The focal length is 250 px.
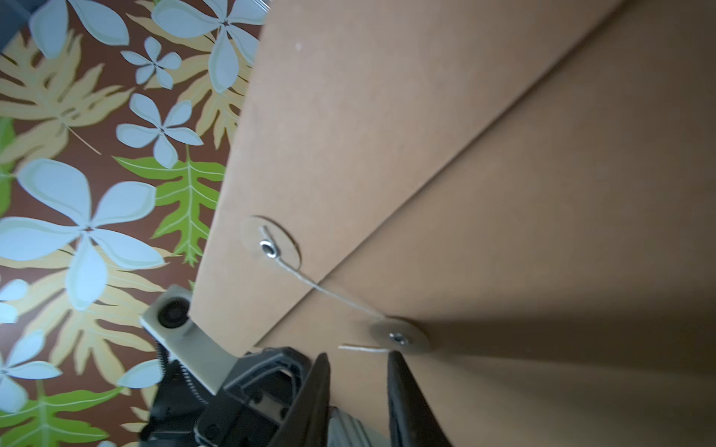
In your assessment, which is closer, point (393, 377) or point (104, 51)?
point (393, 377)

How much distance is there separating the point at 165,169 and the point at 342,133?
0.645 meters

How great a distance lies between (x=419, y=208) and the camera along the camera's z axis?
0.060 metres

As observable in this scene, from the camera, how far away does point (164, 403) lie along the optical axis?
8.49 inches

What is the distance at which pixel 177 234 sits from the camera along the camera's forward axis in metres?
0.556

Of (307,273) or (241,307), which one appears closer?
(307,273)

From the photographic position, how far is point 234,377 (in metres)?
0.172

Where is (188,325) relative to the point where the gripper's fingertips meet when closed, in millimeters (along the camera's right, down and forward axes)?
(-129, 22, 97)

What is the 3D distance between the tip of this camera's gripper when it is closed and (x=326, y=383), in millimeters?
18

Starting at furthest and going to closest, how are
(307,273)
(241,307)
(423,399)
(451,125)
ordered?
(241,307), (307,273), (423,399), (451,125)

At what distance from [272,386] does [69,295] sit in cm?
58.9

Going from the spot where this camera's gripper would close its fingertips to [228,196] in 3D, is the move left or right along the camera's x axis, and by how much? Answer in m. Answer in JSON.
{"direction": "left", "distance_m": 0.043}

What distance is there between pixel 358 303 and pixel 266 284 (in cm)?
4.0

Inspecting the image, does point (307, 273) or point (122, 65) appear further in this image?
point (122, 65)

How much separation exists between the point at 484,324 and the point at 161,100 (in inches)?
27.67

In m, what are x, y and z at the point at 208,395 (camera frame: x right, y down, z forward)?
(-0.121, 0.131, 0.204)

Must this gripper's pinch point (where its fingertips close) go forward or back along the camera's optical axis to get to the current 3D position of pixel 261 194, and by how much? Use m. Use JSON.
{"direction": "back", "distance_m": 0.020}

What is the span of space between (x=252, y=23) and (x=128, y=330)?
0.700 meters

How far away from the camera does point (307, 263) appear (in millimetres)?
87

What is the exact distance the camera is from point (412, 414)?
65mm

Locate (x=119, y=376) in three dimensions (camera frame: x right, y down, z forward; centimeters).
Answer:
(-49.6, 30.0, 52.5)

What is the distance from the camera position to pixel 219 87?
1.897ft

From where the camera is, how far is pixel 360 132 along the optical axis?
52 millimetres

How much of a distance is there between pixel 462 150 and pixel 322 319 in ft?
0.296

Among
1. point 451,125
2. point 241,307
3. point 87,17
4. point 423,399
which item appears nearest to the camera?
point 451,125

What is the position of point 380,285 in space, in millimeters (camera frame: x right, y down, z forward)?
(8, 19, 83)

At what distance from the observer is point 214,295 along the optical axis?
5.20 inches
